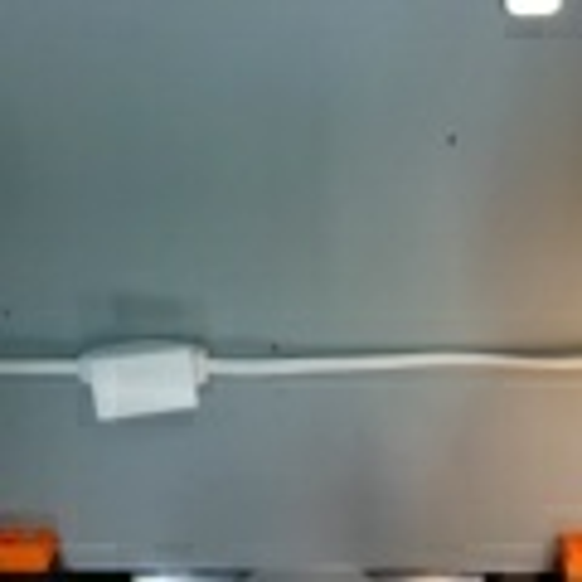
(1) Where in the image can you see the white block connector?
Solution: x=138, y=380
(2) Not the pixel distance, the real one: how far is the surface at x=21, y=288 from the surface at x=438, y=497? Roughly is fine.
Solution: 23 cm
